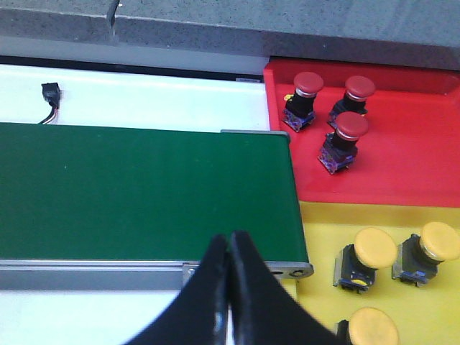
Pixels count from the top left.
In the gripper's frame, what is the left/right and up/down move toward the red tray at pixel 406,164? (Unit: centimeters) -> Right by 23.1 cm, down by 9.6 cm
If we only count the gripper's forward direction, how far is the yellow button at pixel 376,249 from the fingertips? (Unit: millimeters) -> About 167 mm
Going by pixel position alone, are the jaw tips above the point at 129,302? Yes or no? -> Yes
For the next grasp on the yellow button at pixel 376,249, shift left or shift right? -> Right
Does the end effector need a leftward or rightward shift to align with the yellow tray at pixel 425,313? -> Right
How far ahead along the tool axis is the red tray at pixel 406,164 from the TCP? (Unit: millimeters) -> About 347 mm
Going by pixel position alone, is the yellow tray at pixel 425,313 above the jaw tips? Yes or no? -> No
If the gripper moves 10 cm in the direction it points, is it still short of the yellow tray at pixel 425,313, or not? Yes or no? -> Yes
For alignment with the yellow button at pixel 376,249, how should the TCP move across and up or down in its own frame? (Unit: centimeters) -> Right by 12.5 cm, down by 10.7 cm
